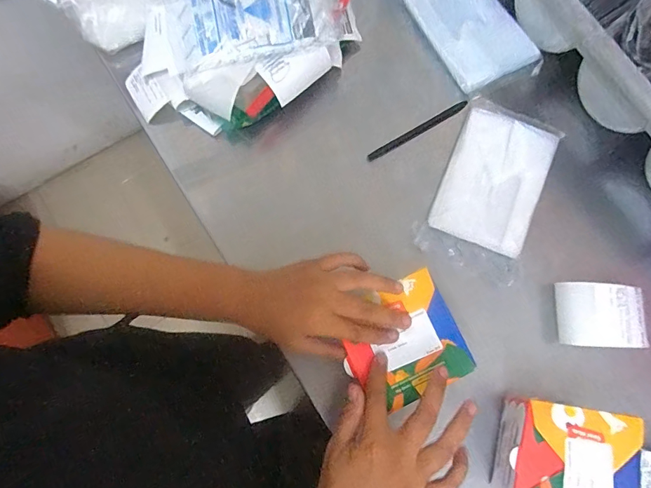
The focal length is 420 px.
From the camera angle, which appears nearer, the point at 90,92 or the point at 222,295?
the point at 222,295

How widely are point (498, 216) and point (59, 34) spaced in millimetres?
962

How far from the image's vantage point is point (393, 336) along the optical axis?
0.373 m

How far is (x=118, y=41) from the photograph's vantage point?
48.6 centimetres

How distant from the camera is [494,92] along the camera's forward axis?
48.5 cm

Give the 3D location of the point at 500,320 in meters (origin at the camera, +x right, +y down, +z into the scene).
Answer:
(0.187, 0.082, 0.446)

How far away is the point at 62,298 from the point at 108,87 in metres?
0.904

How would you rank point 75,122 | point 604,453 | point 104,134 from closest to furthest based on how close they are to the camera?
point 604,453
point 75,122
point 104,134

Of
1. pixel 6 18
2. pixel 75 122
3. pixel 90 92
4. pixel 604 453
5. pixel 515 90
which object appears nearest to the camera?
pixel 604 453

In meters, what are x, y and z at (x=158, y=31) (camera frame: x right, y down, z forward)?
(-0.185, -0.237, 0.463)

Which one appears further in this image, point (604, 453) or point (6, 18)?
point (6, 18)

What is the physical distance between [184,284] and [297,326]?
4.13 inches

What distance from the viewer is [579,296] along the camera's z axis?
0.416m

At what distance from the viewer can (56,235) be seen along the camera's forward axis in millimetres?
341

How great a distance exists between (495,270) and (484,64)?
0.785 feet

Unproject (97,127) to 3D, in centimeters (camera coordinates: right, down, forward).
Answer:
(-68.1, -34.7, 124.5)

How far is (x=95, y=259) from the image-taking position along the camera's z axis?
0.345 meters

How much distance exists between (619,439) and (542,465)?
7.0 centimetres

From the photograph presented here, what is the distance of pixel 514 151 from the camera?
0.463m

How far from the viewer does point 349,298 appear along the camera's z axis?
1.182ft

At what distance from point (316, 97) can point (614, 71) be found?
0.312m

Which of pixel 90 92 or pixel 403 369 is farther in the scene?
pixel 90 92

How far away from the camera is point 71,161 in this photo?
1360 millimetres
